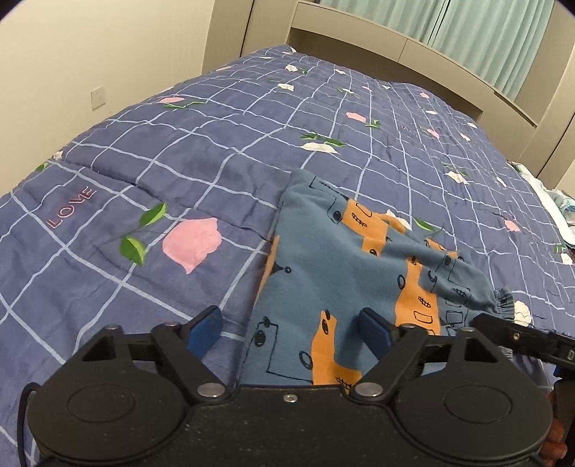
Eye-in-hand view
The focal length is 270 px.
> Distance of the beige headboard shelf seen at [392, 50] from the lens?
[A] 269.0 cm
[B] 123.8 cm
B
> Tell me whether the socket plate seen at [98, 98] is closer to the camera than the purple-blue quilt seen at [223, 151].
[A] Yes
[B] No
B
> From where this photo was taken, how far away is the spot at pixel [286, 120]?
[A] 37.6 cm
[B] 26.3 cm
A
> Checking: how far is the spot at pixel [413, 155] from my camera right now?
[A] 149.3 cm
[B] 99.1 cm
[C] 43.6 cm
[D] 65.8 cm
C
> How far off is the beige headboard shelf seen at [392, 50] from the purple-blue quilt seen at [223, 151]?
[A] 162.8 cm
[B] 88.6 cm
A
